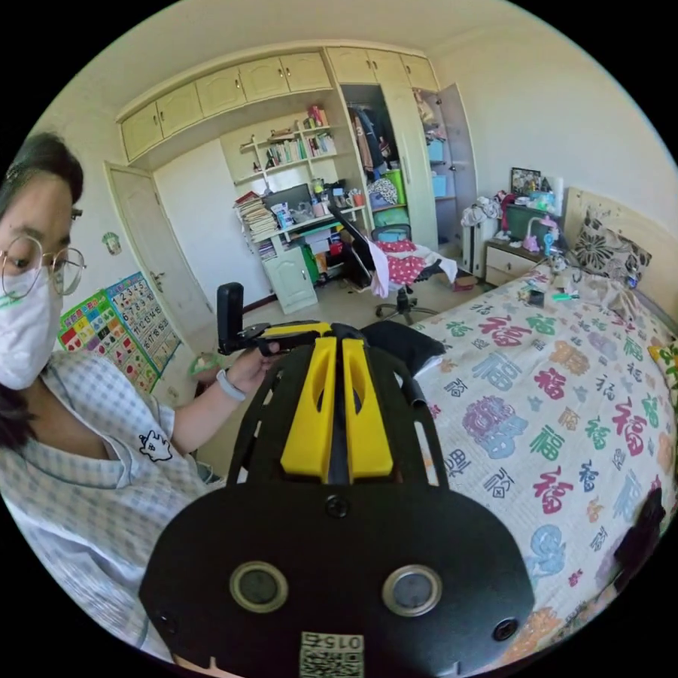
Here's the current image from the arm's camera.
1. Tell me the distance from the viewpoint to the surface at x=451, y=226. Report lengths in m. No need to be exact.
Approx. 2.17 m.
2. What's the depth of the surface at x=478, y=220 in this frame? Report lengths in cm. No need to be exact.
Approx. 136 cm.
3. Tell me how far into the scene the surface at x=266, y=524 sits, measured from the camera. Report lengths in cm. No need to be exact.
Approx. 4 cm.
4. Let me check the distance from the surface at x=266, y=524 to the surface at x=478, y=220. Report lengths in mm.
Approx. 2041 mm.
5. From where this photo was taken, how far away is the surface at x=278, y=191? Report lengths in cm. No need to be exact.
Approx. 173 cm.
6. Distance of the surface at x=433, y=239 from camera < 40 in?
No.
